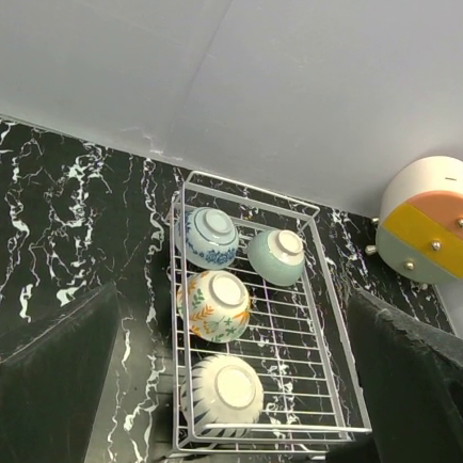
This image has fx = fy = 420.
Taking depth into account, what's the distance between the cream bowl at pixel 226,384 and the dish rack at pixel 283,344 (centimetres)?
About 22.2 centimetres
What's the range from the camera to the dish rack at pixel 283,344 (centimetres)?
About 72.1 centimetres
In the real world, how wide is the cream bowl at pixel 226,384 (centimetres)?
About 8.9 centimetres
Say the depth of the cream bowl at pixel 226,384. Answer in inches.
About 20.4 inches
